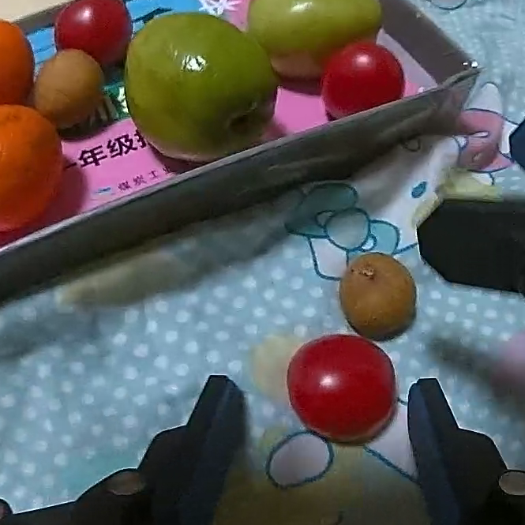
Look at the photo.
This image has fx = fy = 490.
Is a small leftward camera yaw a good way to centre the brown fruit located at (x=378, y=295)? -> No
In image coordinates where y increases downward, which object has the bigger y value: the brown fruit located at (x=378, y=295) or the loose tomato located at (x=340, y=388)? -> The loose tomato
